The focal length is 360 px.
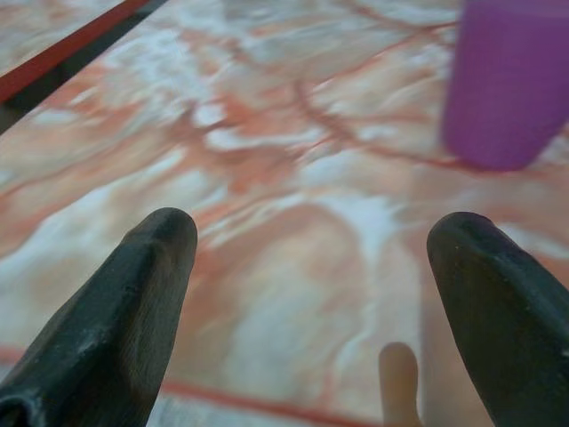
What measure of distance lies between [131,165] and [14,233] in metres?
0.07

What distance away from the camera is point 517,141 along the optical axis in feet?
0.58

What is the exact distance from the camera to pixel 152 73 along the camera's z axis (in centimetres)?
29.6

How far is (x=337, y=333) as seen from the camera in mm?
137

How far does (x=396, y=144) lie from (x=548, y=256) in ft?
0.32

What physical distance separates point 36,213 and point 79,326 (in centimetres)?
16.5

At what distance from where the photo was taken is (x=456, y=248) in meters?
0.09

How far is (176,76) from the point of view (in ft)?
0.95

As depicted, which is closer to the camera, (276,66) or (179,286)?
(179,286)

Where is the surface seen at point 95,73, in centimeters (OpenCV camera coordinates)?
(-16.0, -11.8, 30.1)

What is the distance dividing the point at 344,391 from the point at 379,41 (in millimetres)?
302

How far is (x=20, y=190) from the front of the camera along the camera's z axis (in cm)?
20.2

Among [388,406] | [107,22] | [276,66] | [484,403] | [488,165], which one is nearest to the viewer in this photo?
[484,403]

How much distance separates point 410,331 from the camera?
5.37 inches

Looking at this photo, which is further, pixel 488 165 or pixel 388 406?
pixel 488 165

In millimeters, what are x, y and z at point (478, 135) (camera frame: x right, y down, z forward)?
(99, -39, 181)

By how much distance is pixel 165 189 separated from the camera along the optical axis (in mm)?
197

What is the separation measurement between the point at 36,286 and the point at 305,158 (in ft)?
0.48

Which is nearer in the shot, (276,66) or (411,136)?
(411,136)

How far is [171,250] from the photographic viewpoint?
82 millimetres

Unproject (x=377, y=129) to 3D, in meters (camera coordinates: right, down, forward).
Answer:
(0.059, -0.053, 0.227)

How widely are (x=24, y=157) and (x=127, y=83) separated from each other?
0.10m

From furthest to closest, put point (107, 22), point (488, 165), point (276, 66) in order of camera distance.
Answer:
1. point (107, 22)
2. point (276, 66)
3. point (488, 165)
